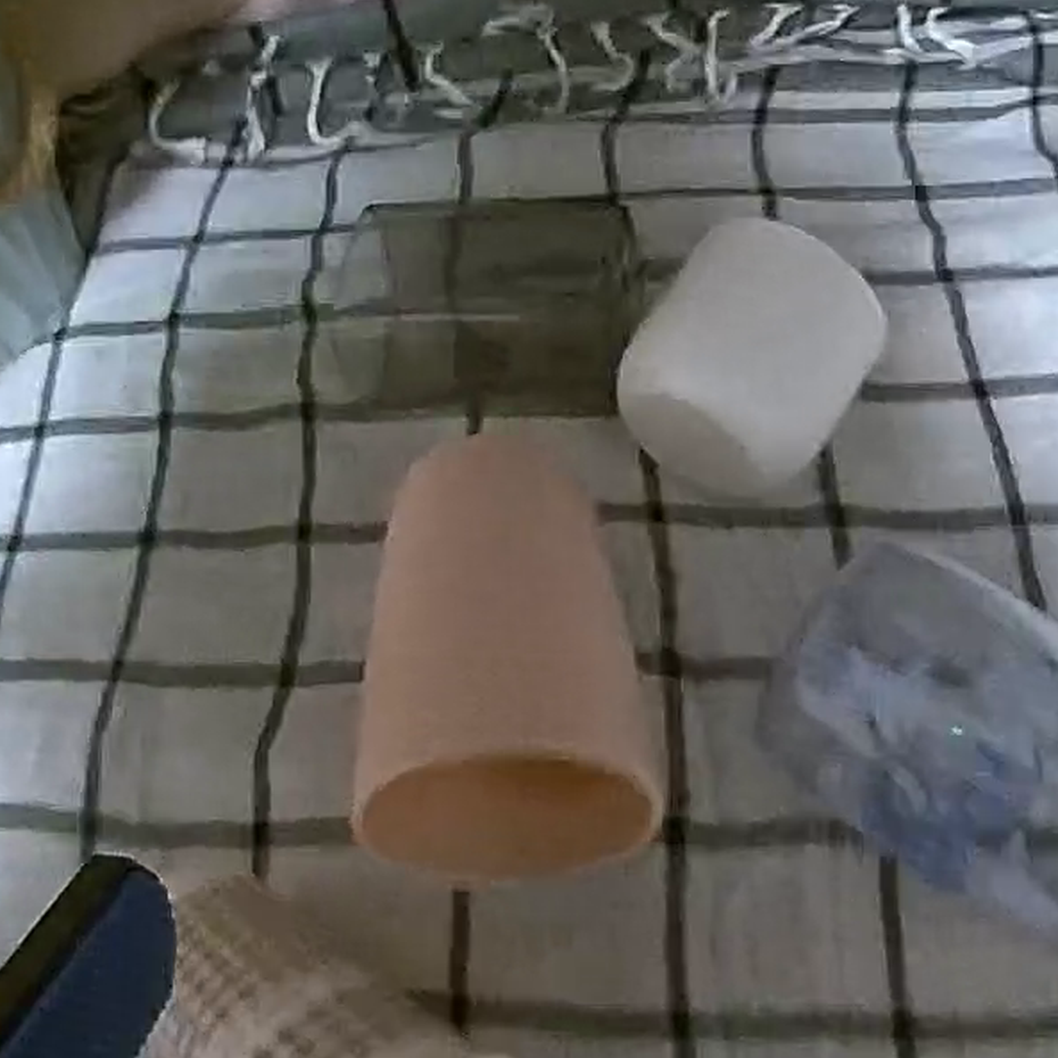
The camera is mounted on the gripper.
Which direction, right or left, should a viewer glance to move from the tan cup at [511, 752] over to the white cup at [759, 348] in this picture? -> right
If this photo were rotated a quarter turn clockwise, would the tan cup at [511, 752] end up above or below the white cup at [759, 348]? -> above
